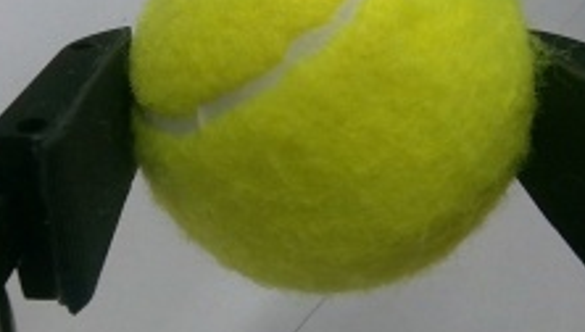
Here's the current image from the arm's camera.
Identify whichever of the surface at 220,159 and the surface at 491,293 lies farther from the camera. The surface at 491,293
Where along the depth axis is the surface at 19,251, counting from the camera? 0.076 metres
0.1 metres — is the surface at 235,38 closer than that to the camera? Yes
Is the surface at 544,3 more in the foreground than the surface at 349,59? No
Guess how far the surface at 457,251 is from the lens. 0.249 metres
